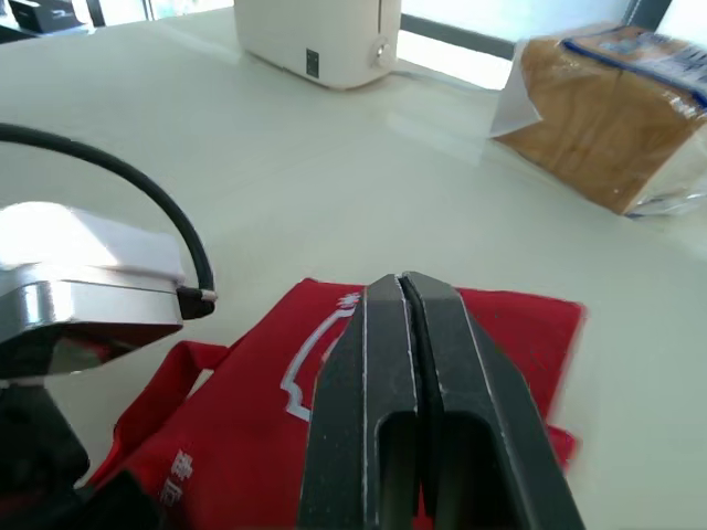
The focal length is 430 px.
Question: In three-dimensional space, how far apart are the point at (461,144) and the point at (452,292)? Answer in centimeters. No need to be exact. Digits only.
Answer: 43

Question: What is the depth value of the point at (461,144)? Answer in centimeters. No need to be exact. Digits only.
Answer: 47

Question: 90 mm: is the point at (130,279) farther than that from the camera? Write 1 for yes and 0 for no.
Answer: 1

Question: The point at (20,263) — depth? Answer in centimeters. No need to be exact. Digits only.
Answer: 11

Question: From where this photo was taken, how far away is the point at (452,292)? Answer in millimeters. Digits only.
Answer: 80

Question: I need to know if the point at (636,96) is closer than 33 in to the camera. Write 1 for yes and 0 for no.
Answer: 1

